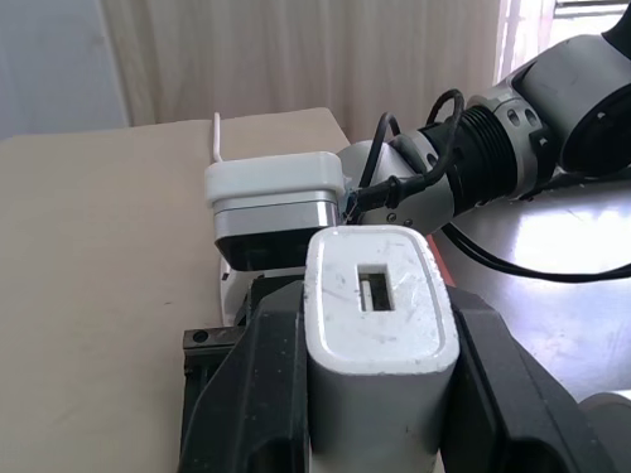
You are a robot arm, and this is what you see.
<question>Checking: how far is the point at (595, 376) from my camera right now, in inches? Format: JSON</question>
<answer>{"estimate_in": 44.8}</answer>
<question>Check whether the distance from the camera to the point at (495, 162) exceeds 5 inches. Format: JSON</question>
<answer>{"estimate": true}</answer>
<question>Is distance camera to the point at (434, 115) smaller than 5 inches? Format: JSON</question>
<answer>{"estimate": false}</answer>
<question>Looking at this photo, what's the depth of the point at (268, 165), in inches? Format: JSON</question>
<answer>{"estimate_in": 6.2}</answer>
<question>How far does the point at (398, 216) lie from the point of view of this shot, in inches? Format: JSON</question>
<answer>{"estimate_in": 10.5}</answer>
